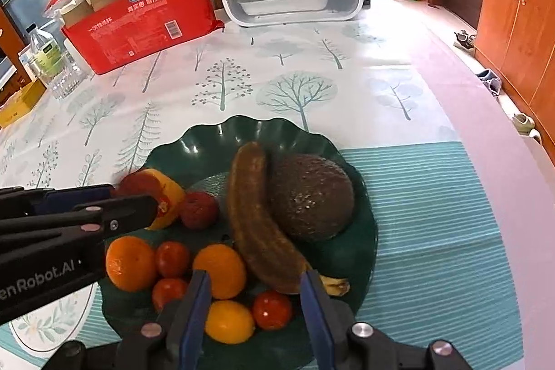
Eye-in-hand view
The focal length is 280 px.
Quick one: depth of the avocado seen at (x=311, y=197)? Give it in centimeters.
about 17.9 cm
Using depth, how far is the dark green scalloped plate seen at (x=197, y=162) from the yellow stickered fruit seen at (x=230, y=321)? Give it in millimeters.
about 164 mm
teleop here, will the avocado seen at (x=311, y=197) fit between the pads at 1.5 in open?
no
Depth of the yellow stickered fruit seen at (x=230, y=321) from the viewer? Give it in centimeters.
about 17.2 cm
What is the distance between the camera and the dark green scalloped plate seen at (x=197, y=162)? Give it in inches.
about 10.8 in
